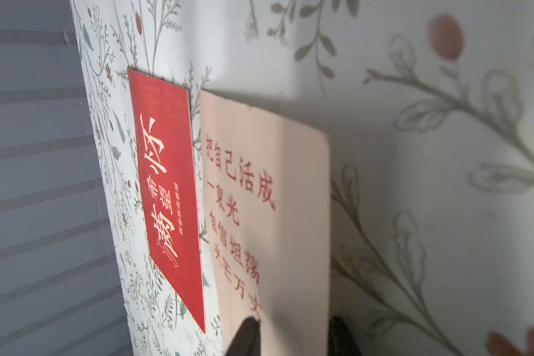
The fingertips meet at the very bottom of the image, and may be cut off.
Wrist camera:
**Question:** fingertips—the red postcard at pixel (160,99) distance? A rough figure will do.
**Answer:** approximately 5 inches

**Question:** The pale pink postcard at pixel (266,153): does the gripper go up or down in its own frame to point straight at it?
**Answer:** up

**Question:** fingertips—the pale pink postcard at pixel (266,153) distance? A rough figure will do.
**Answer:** approximately 2 inches

